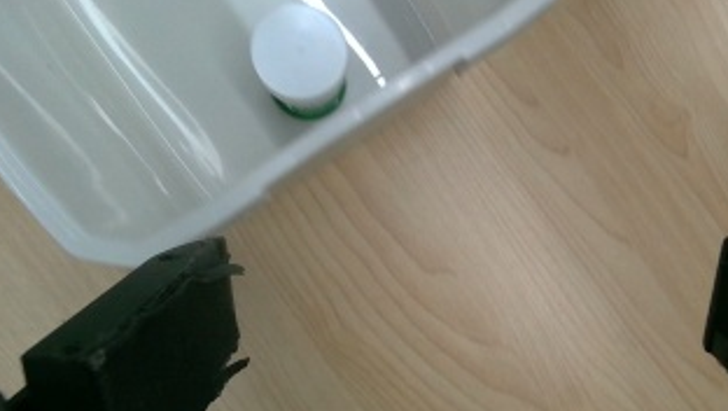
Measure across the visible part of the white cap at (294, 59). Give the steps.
Physical span ≈ 3.8 cm
Endpoints: (253, 59), (346, 59)
Span in pixels = 346 - 253 = 93 px
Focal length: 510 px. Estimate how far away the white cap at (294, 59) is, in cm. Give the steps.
Distance = focal length * physical span / span in pixels = 510 * 3.8 / 93 = 20.8 cm
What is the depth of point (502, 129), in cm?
28.6
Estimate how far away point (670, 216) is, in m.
0.30
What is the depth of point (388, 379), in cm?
27.9
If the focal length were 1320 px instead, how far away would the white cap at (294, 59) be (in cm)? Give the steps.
Distance = focal length * physical span / span in pixels = 1320 * 3.8 / 93 = 53.9 cm
